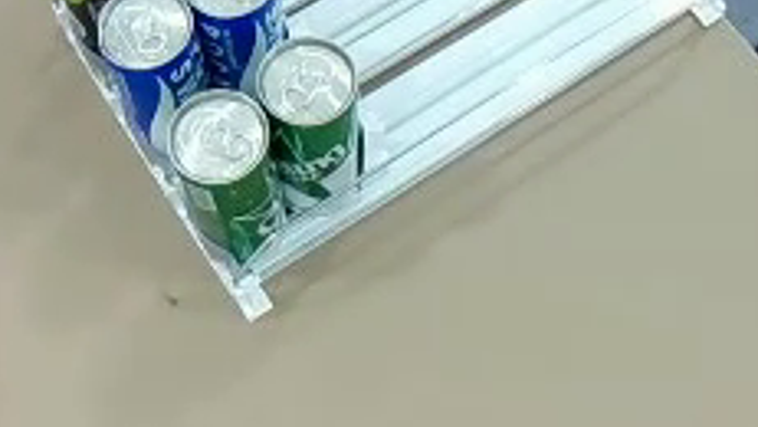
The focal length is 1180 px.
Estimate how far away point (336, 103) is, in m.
0.594
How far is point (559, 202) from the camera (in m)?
0.730
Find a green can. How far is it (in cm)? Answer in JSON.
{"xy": [218, 133], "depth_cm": 58.1}
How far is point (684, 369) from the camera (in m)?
0.694
